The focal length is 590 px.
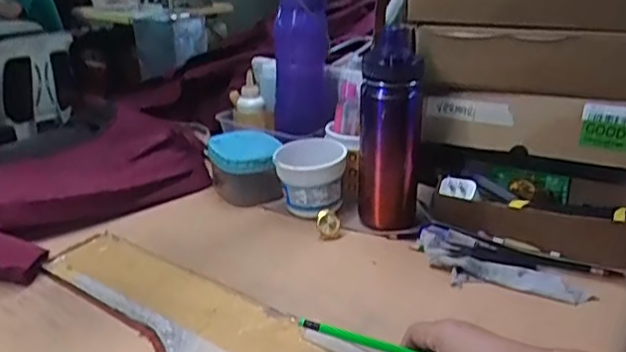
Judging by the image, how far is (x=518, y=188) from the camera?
68.2 centimetres

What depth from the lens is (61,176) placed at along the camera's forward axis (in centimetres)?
78.5

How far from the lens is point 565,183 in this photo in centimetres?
67.6

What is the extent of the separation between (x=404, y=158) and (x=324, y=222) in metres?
0.123

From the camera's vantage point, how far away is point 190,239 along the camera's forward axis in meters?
0.733

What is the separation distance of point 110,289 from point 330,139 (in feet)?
1.097

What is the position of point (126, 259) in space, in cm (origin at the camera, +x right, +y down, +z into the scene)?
(-20.7, 9.2, 65.7)

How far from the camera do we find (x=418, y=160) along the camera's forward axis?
750mm

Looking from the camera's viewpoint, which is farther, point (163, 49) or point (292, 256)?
point (163, 49)

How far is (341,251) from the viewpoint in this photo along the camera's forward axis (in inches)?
27.07

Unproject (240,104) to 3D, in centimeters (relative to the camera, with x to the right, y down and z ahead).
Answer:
(-11.0, -10.8, 89.7)

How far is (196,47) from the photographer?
4.569 ft

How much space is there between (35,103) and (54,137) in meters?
1.771

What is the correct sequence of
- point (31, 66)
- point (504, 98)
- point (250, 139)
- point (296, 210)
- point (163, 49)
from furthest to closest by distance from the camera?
point (31, 66), point (163, 49), point (250, 139), point (296, 210), point (504, 98)

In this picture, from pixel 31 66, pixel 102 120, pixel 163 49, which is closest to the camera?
pixel 102 120

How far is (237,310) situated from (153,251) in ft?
0.596

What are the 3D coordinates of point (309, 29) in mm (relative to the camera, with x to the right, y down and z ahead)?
(-5, -193, 776)

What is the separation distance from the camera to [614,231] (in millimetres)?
613

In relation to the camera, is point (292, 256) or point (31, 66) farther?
point (31, 66)

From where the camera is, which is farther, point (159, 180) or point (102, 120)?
point (102, 120)

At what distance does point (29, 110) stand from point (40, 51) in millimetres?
253

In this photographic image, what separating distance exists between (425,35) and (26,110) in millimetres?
2219

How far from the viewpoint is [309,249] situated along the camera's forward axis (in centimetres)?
69.3
